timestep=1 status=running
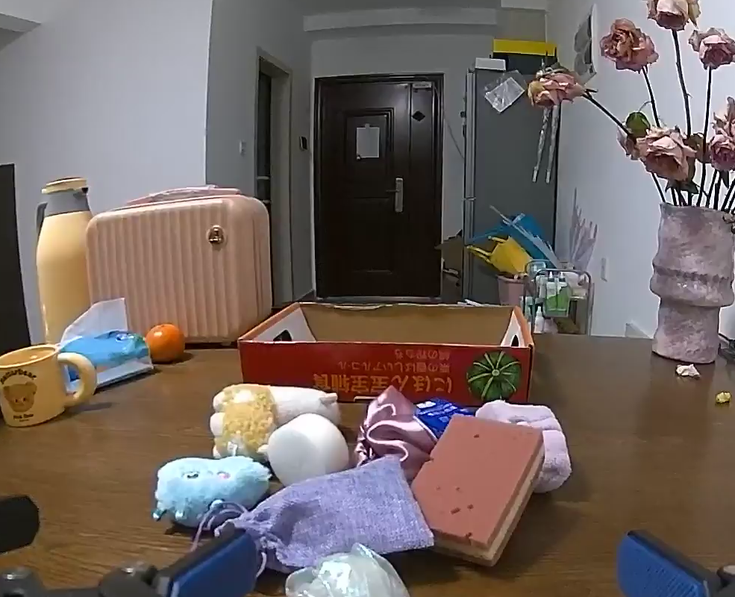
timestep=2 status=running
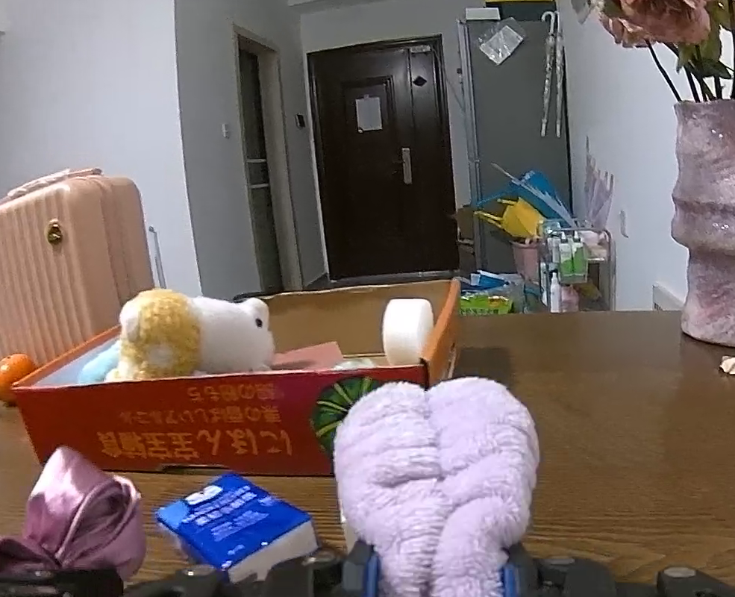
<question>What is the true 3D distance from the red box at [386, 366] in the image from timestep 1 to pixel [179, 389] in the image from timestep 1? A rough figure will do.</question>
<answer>1 foot</answer>
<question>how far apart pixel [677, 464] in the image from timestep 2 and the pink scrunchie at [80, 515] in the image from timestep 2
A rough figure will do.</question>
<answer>1 foot</answer>
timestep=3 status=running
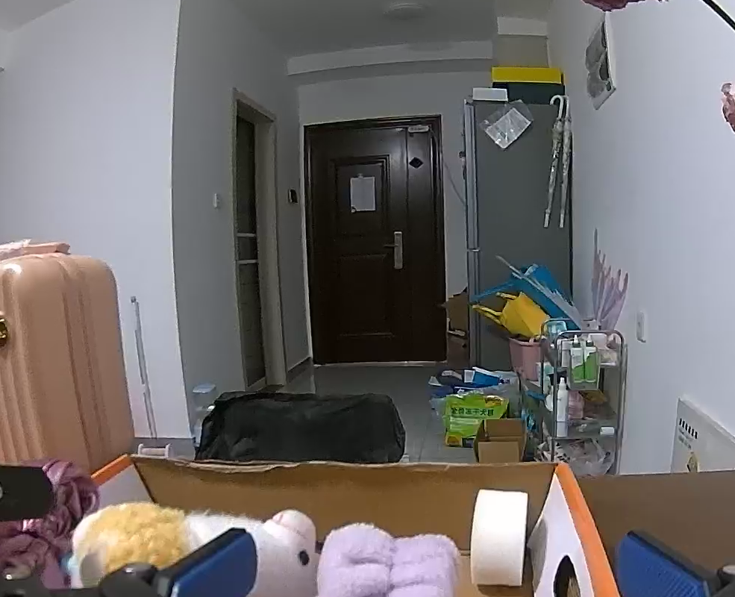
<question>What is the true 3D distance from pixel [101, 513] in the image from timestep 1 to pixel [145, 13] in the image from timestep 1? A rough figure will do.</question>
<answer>11 feet</answer>
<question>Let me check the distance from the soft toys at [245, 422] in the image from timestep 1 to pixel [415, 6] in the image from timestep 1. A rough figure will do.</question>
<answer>16 feet</answer>
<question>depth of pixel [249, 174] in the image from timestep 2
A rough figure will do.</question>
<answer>12 feet</answer>
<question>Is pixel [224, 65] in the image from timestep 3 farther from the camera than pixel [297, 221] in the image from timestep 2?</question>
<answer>no</answer>
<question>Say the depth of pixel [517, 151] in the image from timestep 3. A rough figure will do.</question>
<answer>9 feet</answer>
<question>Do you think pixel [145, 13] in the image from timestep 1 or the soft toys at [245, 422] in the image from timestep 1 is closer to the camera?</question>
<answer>the soft toys at [245, 422] in the image from timestep 1</answer>
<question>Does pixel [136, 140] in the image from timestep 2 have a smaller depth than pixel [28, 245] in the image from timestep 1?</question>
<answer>yes</answer>
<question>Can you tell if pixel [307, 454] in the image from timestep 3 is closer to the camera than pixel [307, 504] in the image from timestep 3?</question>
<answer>no</answer>
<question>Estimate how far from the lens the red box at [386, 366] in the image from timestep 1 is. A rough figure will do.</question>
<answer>2 feet</answer>
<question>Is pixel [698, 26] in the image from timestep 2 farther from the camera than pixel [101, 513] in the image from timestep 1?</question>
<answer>no</answer>
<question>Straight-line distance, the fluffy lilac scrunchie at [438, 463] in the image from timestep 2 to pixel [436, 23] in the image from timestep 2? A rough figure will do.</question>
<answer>16 feet</answer>
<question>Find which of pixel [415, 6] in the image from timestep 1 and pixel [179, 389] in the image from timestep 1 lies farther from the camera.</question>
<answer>pixel [415, 6] in the image from timestep 1</answer>
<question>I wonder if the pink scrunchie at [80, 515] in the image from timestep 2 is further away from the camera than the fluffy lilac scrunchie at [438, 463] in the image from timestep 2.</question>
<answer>yes</answer>
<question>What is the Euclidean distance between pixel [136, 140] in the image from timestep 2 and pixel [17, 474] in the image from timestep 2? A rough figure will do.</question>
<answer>9 feet</answer>
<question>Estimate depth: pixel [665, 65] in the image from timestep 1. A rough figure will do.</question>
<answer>4 feet</answer>
